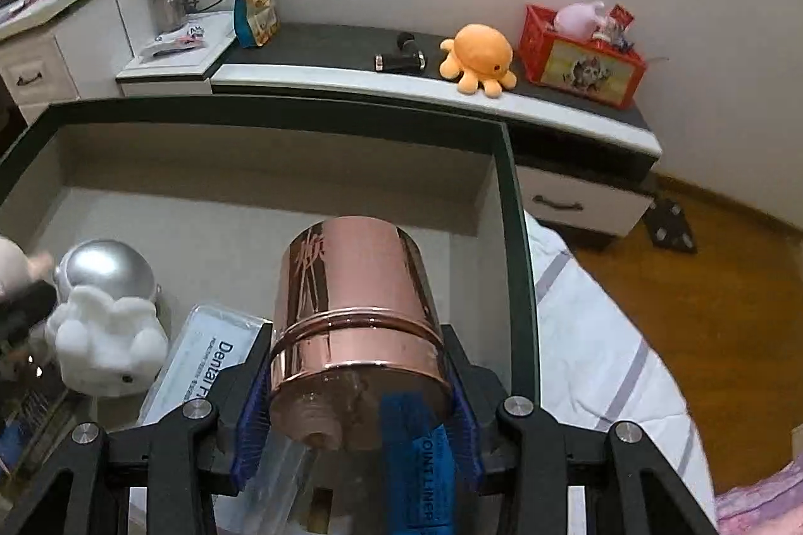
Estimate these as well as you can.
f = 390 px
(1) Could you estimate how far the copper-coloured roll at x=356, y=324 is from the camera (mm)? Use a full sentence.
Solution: From the viewpoint of this photo, the copper-coloured roll at x=356, y=324 is 87 millimeters away.
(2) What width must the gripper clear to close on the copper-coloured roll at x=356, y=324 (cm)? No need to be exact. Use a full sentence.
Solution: The copper-coloured roll at x=356, y=324 has a width of 4 centimeters.
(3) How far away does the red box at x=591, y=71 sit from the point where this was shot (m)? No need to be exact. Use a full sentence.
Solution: The camera is separated from the red box at x=591, y=71 by 0.80 meters.
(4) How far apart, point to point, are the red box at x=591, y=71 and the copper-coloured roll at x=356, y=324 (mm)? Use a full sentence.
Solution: The estimated distance from the copper-coloured roll at x=356, y=324 to the red box at x=591, y=71 is 1032 millimeters.
